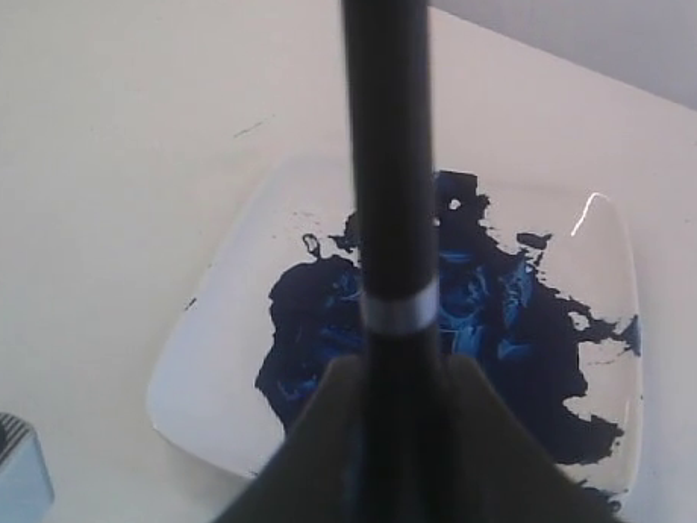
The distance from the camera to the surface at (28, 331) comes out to 43.2cm.
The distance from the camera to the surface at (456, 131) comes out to 56.8cm.
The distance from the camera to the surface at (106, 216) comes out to 50.2cm.
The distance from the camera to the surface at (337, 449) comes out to 9.1cm.
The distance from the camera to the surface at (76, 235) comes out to 48.9cm.
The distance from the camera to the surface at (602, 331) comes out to 41.0cm.
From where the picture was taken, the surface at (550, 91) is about 60.7cm away.
